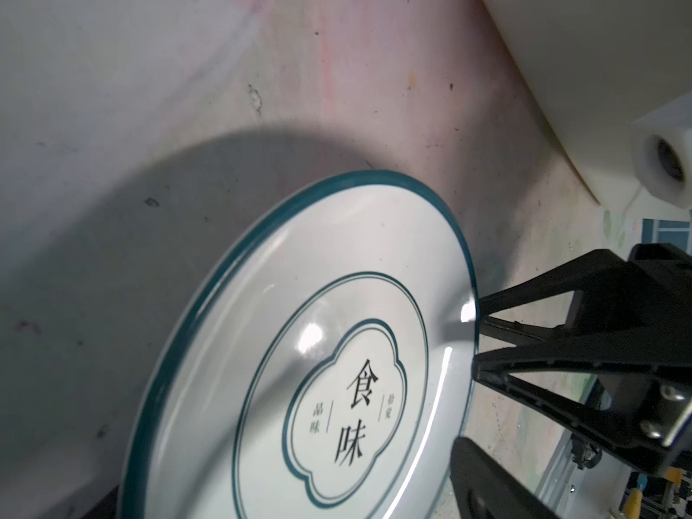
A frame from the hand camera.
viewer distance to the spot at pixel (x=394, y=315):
137 millimeters
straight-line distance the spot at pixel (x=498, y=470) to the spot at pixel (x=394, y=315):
67 millimeters
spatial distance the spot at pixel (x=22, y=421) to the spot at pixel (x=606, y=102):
280 millimeters
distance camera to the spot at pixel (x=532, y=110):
224 millimeters
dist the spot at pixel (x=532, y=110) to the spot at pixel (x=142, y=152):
246 millimeters
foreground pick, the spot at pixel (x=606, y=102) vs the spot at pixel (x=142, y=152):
the spot at pixel (x=142, y=152)
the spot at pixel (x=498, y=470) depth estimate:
79 millimeters
